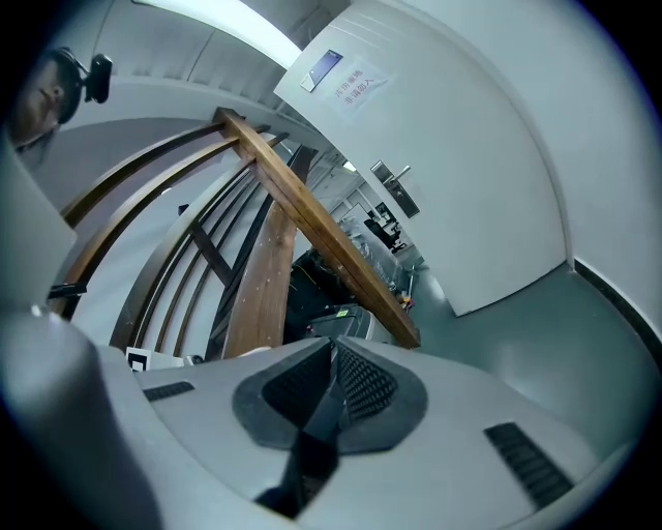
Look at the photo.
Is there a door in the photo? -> Yes, there is a door in the photo.
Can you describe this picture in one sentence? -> A tilted fisheye view past a black gripper on a pale body shows a wooden structure with curved slats, a white door standing open, and a person's face at the left edge.
Which one is closer to the lens, the point at x=391, y=340 or the point at x=190, y=277, in this image? Use a full sentence. -> From the camera's viewpoint, the closer of the point at x=391, y=340 and the point at x=190, y=277 is the point at x=391, y=340.
Please give distance of the point at x=404, y=293 from the lock plate seen at x=393, y=186. Measure in m. Use a full sentence. -> The point at x=404, y=293 and the lock plate seen at x=393, y=186 sit about 1.14 m from each other.
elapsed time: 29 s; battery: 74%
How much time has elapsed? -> 29 s
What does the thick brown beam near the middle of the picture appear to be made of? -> Wood
Estimate how far the point at x=391, y=340 lies from the point at x=391, y=243 in the physical scene. Measure in m. Use a full sentence. -> A string stretched from the point at x=391, y=243 to the point at x=391, y=340 would measure 2.85 m.
